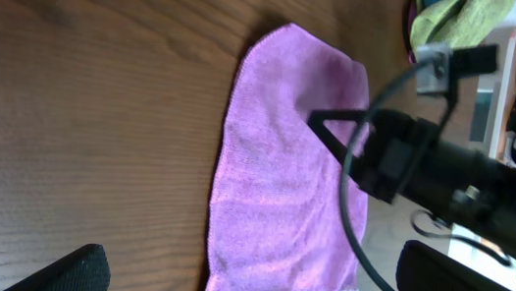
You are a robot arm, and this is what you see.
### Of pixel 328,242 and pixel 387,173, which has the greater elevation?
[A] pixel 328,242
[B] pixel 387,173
[B]

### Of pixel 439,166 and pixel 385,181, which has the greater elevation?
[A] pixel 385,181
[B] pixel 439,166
[B]

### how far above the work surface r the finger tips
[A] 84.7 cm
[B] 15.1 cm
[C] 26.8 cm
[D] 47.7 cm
[B]

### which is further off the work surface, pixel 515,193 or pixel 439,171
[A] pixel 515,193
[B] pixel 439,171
[A]

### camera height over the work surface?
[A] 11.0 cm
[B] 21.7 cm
[B]

